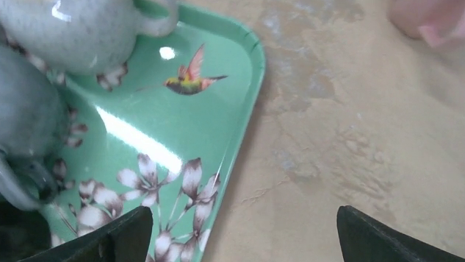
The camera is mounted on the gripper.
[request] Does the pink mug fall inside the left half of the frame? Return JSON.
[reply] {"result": "no"}
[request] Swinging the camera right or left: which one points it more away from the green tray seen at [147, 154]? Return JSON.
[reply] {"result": "right"}
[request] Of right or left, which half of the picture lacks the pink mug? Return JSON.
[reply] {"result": "left"}
